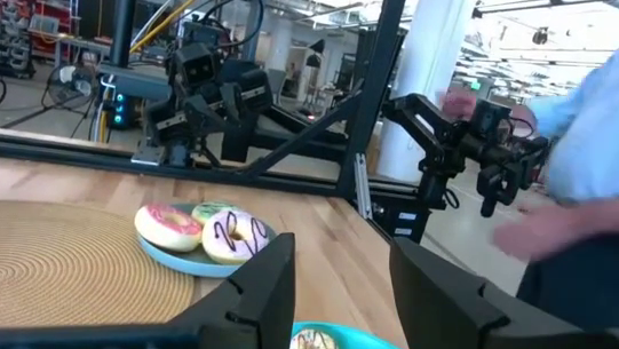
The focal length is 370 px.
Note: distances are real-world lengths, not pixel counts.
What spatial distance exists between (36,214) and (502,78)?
13.746ft

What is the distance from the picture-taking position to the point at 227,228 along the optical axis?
0.399 meters

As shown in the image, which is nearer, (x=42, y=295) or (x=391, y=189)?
(x=42, y=295)

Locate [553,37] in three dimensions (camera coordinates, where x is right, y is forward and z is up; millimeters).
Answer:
(2431, 3667, 1368)

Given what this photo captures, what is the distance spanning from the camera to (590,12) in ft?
11.430

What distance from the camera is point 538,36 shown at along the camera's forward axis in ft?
12.092

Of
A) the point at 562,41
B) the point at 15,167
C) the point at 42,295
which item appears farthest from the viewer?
the point at 562,41

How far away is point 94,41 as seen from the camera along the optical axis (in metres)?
3.209

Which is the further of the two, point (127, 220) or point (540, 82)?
point (540, 82)

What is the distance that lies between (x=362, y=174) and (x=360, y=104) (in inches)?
5.35

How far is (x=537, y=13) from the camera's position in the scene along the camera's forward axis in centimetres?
360.9

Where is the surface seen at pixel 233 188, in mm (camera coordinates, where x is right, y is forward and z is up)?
(-134, 660, -25)

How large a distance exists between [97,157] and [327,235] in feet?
1.333

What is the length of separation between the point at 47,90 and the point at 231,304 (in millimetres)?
3751

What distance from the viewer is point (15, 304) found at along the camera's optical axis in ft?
0.988

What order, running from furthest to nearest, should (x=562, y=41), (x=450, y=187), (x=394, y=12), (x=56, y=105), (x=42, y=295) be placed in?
(x=562, y=41) → (x=56, y=105) → (x=450, y=187) → (x=394, y=12) → (x=42, y=295)

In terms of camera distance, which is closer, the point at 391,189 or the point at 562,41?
the point at 391,189

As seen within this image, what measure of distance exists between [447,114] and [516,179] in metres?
0.188

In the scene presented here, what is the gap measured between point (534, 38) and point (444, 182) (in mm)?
3778

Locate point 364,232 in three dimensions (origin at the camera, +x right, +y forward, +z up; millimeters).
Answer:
(89, 596, -95)

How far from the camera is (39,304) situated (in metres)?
0.306

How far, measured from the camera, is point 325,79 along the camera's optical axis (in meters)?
3.853

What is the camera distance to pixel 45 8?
3.197 meters
